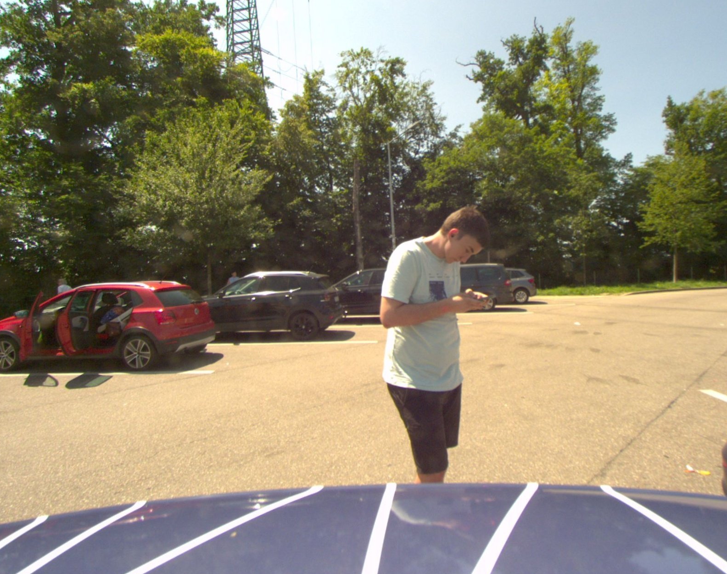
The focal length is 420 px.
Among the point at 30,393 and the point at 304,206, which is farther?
the point at 304,206

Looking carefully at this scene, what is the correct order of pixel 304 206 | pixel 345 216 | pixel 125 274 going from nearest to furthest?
pixel 125 274
pixel 304 206
pixel 345 216

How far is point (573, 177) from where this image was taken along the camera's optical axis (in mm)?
27812

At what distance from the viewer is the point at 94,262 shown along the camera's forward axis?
21125mm

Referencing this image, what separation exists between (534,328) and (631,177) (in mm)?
39577

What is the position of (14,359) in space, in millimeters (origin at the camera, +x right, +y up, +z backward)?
(-5846, -1204, -7568)

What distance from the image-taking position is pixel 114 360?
23.7 ft

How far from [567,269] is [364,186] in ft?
57.4

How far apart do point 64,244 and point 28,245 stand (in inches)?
154

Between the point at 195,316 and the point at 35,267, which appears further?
the point at 35,267

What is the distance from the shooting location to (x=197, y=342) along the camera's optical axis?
767cm

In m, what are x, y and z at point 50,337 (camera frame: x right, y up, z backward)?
(-5.41, -0.88, -7.75)

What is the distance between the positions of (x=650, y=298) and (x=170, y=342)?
20.1 metres

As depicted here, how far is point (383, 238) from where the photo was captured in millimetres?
27029

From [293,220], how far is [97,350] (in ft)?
54.4

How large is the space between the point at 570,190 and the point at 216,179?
2284 centimetres

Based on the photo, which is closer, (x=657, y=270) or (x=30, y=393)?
(x=30, y=393)

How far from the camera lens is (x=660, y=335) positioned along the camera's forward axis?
9122 millimetres

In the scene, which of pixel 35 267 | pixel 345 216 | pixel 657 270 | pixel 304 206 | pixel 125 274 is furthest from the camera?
pixel 657 270

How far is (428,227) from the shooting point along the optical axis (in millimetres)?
25997

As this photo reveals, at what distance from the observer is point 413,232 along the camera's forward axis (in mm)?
27786

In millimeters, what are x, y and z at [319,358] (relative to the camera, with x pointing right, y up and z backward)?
(-803, -1384, -8310)

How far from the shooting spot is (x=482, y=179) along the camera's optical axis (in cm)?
2949
